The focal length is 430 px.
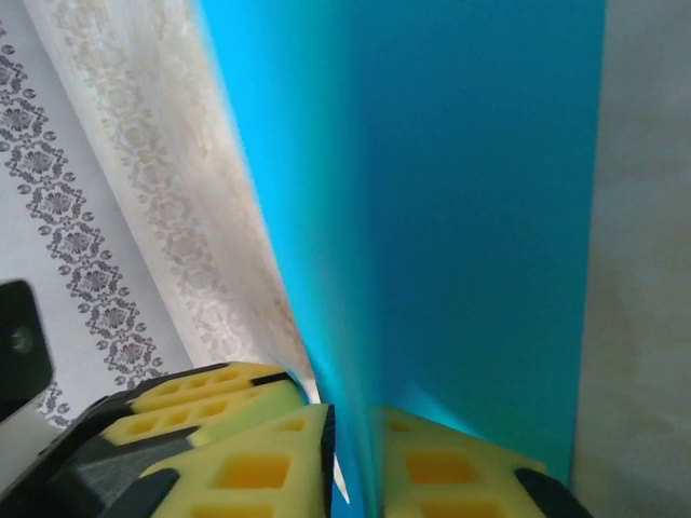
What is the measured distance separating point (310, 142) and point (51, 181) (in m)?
0.636

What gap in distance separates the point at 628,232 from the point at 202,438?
0.404 feet

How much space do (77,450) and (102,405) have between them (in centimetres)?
3.0

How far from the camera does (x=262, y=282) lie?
17.6 centimetres

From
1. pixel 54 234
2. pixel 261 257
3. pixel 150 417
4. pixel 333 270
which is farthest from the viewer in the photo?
pixel 54 234

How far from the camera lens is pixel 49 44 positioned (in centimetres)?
48.7

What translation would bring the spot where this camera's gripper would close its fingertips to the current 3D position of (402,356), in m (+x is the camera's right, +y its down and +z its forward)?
(0.013, -0.013, 0.007)

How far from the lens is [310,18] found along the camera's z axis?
0.257ft

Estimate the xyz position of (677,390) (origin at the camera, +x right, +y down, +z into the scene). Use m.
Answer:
(0.041, 0.016, 0.052)

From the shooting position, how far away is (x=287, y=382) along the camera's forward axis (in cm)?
15.2

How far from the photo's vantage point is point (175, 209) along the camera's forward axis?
0.871 feet

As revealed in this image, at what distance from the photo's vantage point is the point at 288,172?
0.365 feet

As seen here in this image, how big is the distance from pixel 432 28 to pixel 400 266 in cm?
4.4

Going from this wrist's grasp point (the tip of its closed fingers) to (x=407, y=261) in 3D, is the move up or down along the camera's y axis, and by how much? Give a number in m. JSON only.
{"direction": "up", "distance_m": 0.036}

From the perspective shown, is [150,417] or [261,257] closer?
[150,417]

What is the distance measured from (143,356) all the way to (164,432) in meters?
0.567

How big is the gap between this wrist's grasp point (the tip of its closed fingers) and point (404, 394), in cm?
1.9

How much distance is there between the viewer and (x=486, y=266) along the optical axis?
0.221ft

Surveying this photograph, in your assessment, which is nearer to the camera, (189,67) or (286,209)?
(286,209)

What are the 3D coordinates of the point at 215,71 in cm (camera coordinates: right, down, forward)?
(-4.0, -5.8, 12.8)

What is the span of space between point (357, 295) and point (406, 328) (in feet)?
0.056

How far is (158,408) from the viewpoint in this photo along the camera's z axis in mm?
155

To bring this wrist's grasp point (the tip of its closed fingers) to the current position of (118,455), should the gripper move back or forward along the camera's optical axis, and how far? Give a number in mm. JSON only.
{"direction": "forward", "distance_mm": 32}

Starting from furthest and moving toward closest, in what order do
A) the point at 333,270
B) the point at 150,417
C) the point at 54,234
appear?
the point at 54,234 > the point at 150,417 > the point at 333,270

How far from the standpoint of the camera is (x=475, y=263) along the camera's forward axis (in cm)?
6.9

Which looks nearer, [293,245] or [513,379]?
[513,379]

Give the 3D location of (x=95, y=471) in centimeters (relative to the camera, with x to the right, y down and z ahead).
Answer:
(-7.4, 6.2, 12.5)
